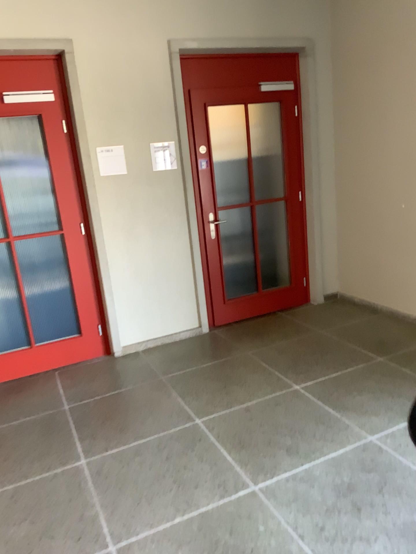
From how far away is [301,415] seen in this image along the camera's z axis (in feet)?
8.91

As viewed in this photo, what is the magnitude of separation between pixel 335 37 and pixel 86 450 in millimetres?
3948

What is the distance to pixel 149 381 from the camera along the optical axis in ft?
11.0

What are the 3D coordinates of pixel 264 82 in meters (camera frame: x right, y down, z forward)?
(0.51, -1.68, 4.11)

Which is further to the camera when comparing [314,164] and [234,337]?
[314,164]

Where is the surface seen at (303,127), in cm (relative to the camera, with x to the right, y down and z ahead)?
(90, -134, 429)

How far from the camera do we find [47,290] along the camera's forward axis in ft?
12.0

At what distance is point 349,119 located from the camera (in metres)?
4.17

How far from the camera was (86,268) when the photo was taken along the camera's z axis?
3.75 m

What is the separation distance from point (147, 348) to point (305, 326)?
4.63 feet

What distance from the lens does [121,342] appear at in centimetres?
390

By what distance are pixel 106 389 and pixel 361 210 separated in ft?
9.00

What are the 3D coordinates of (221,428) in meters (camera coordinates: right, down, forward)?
(0.08, 0.92, 2.67)

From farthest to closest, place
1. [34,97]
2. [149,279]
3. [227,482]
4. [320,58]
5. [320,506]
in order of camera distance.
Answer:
[320,58]
[149,279]
[34,97]
[227,482]
[320,506]

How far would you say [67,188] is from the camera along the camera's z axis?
3586 millimetres

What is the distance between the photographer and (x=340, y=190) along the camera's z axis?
452 centimetres

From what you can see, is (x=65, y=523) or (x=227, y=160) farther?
(x=227, y=160)

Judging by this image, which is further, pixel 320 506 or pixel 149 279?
pixel 149 279

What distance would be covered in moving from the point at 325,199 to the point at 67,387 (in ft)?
9.62

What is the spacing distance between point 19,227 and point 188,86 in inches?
70.7

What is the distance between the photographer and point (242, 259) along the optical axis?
466 centimetres

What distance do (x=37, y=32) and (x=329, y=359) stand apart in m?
3.16

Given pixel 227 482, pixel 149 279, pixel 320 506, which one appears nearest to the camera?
pixel 320 506
